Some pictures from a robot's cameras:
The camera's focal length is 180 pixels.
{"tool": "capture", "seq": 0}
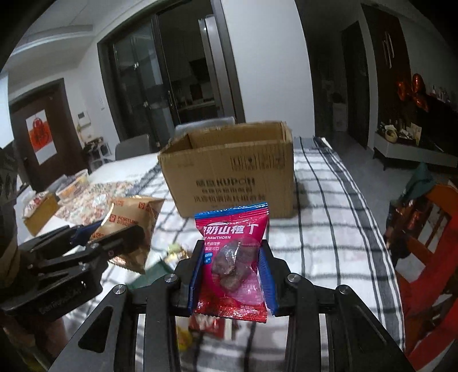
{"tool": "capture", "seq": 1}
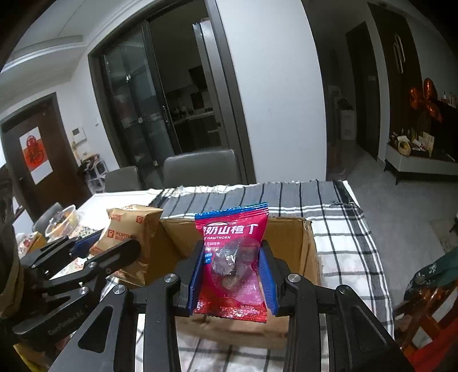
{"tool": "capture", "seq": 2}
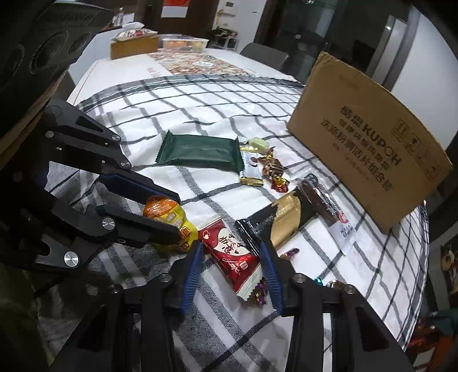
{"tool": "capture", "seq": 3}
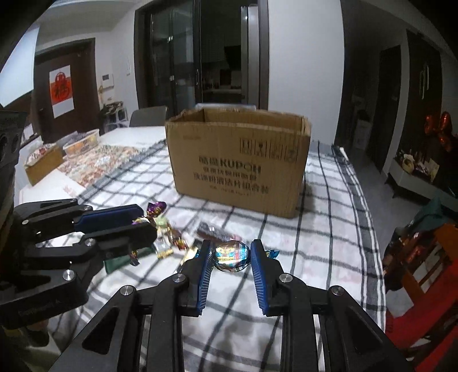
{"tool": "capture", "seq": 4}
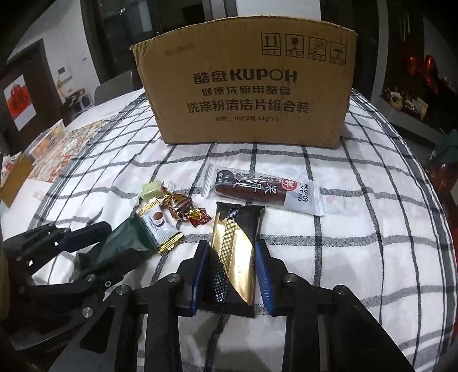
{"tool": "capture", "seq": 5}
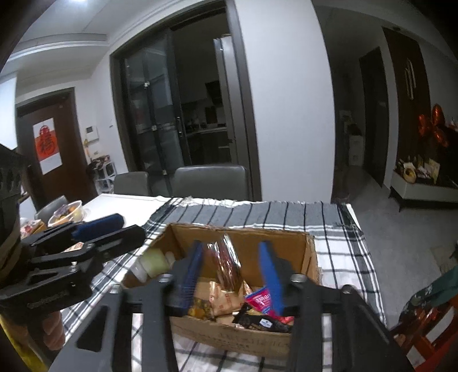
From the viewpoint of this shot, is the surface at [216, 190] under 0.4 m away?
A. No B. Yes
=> A
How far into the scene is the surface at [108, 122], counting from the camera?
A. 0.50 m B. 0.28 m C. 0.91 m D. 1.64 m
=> D
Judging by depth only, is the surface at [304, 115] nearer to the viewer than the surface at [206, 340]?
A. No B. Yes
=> A
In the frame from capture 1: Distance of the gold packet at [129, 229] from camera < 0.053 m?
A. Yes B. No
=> B
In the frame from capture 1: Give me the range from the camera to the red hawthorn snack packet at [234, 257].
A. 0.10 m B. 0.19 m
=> A
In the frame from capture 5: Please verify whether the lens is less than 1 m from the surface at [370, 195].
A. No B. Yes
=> A
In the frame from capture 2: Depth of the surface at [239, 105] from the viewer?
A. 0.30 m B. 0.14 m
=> A
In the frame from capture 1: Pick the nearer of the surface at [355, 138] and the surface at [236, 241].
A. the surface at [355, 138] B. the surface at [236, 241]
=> B
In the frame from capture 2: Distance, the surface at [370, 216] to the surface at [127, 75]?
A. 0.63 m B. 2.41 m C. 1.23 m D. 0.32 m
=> A
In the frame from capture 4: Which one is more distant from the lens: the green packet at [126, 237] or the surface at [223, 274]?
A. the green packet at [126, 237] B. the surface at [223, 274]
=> A
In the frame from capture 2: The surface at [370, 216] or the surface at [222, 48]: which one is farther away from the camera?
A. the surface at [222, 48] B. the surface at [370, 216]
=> A
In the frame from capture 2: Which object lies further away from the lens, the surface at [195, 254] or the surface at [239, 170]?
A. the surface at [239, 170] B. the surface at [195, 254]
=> A
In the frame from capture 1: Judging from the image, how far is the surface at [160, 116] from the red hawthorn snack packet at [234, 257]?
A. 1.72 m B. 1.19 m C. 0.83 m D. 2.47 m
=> A
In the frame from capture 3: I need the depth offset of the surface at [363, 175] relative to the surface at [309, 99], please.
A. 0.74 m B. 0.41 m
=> A
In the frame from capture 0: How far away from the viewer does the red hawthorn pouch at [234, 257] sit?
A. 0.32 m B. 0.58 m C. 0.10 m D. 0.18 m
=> C
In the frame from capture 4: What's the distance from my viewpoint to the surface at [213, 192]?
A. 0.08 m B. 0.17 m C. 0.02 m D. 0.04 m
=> B
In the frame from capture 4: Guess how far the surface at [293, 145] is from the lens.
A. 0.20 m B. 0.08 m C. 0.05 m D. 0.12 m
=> A
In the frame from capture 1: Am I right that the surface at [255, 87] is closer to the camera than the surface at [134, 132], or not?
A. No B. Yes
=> B
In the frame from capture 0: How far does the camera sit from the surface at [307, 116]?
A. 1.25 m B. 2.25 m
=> A
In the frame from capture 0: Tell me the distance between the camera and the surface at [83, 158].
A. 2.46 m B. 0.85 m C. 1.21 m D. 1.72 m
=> D
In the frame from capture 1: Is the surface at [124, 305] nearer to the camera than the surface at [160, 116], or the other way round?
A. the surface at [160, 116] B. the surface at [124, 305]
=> B
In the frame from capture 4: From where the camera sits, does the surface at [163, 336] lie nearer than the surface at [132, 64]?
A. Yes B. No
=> A
